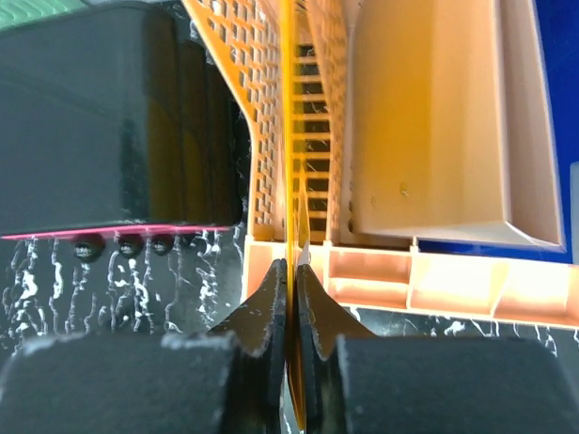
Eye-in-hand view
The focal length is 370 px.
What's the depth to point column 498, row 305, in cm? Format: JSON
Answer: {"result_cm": 37.7}
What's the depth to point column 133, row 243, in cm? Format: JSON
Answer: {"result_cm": 39.5}
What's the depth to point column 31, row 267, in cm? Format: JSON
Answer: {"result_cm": 55.4}
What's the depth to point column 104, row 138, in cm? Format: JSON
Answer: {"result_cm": 31.0}
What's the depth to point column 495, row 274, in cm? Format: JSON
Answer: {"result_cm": 34.8}
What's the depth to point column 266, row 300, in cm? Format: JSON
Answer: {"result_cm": 10.1}
